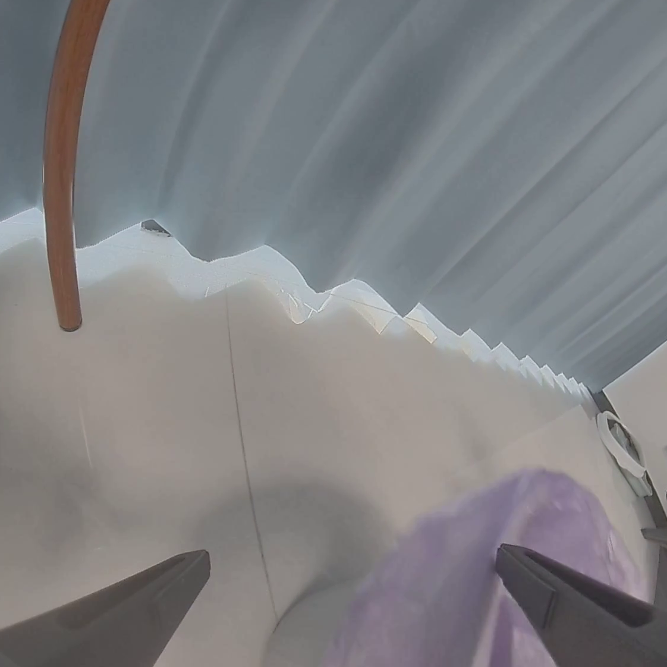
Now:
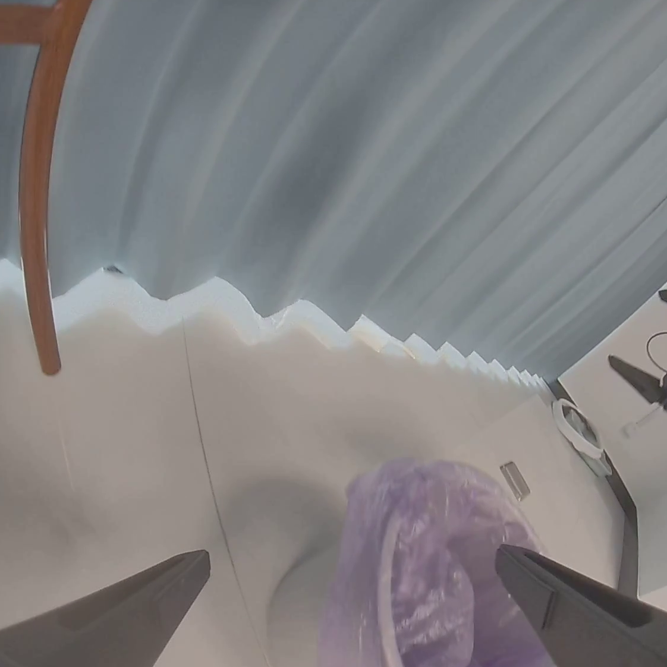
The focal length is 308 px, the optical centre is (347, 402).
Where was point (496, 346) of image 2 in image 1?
[549, 350]
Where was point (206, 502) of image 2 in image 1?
[237, 491]
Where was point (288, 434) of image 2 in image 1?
[335, 421]
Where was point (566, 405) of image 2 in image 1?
[611, 418]
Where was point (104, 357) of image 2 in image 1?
[134, 318]
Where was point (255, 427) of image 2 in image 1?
[299, 410]
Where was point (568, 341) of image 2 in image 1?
[618, 352]
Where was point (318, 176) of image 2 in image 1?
[389, 136]
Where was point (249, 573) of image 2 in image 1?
[281, 581]
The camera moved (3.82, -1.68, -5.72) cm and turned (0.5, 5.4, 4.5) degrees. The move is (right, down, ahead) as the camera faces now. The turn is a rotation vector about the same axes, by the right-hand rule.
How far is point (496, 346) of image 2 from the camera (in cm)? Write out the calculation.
Match in image 1: (549, 350)
Lens distortion: too large to triangulate
Estimated depth ~ 111.2 cm
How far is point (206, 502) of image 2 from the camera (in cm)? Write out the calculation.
Match in image 1: (237, 491)
Lens distortion: too large to triangulate
Estimated depth ~ 34.5 cm
